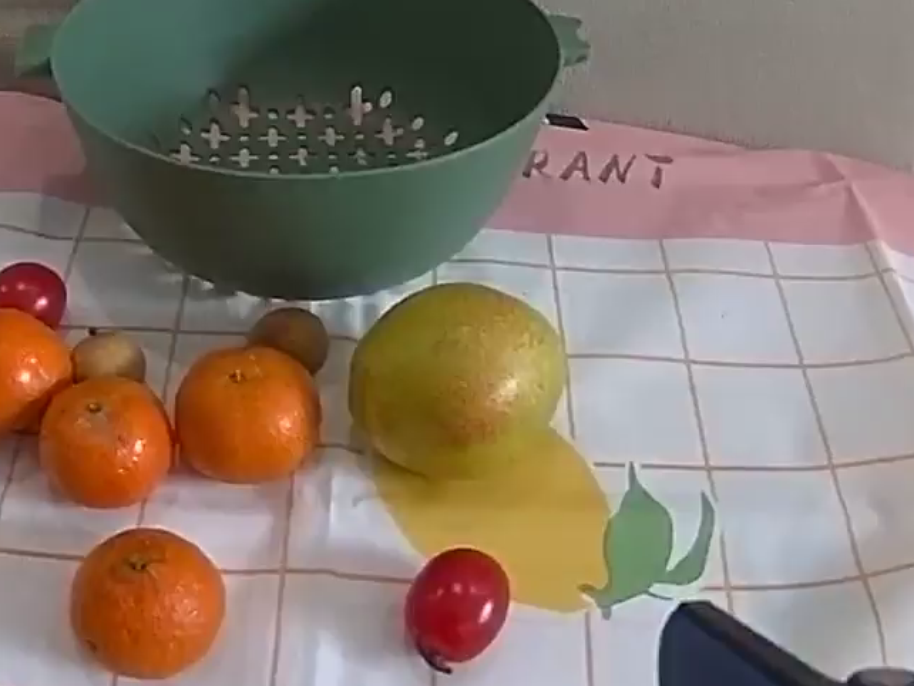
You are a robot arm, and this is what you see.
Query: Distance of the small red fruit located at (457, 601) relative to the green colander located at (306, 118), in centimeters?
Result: roughly 27.2 centimeters
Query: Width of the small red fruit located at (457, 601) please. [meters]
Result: 0.029 meters wide.
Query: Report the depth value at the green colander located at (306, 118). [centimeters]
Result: It's 50.1 centimeters away.
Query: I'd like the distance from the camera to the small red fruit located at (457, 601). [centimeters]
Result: Maybe 30.7 centimeters.
